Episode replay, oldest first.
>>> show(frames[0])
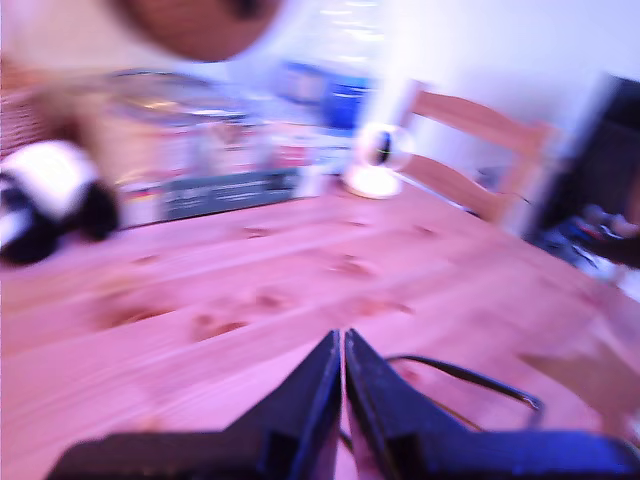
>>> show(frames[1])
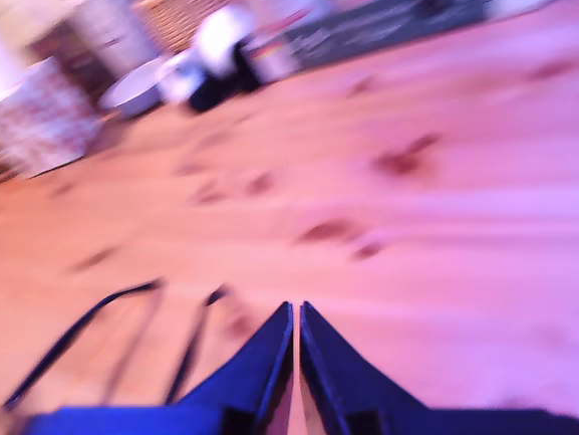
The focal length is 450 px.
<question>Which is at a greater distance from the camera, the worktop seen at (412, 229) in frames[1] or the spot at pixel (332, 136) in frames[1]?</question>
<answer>The spot at pixel (332, 136) in frames[1]</answer>
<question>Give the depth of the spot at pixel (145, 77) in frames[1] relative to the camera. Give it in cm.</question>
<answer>76.1 cm</answer>
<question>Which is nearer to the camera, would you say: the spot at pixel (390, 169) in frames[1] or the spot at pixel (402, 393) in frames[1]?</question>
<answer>The spot at pixel (402, 393) in frames[1]</answer>
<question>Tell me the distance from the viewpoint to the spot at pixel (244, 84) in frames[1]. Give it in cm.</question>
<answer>57.8 cm</answer>
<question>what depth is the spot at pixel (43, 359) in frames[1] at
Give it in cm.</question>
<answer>39.3 cm</answer>
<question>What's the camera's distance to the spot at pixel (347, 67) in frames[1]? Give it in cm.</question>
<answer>49.6 cm</answer>
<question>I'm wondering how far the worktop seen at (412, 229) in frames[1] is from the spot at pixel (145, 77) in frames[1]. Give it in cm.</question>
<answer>61.1 cm</answer>
